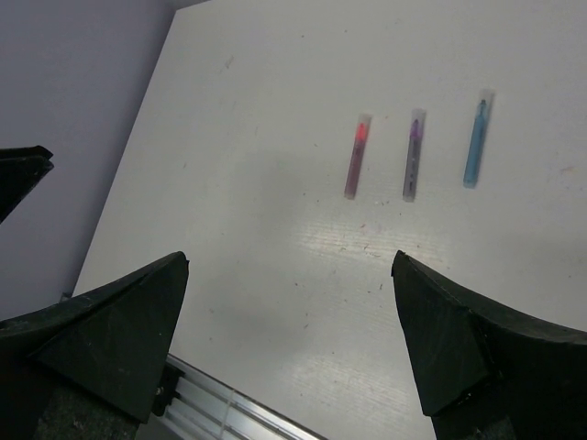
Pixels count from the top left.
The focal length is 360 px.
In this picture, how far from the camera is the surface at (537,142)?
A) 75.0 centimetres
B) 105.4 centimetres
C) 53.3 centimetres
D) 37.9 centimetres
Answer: D)
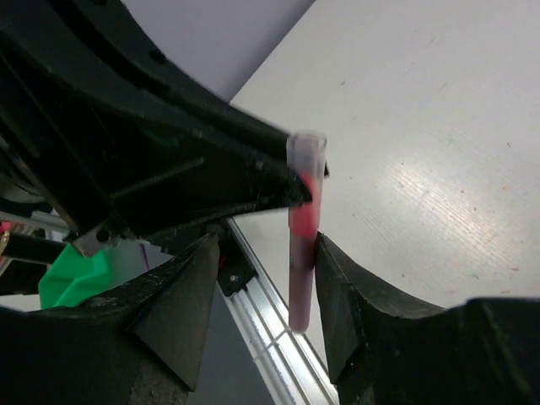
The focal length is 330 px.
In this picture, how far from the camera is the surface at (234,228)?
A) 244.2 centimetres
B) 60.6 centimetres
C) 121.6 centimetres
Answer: B)
